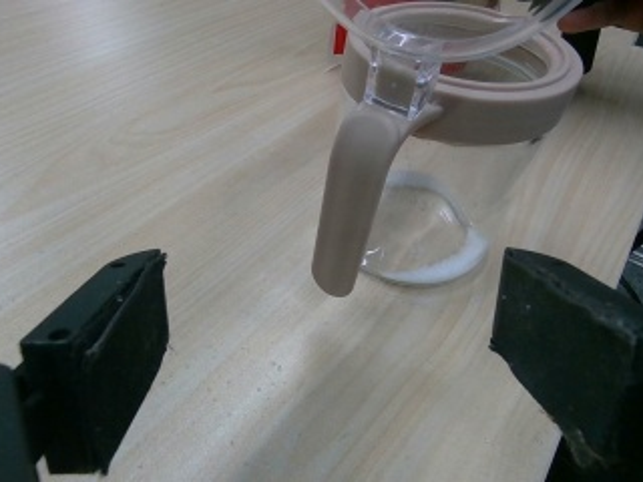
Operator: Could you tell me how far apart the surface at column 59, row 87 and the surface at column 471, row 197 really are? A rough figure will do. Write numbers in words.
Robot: eleven inches
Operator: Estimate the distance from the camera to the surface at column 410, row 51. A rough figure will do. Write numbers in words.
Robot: four inches
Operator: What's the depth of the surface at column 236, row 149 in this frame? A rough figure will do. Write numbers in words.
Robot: ten inches
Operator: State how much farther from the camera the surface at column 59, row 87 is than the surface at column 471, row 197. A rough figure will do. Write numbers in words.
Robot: five inches
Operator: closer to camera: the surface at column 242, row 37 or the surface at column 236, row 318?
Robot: the surface at column 236, row 318
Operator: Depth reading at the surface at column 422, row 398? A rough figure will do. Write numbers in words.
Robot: six inches
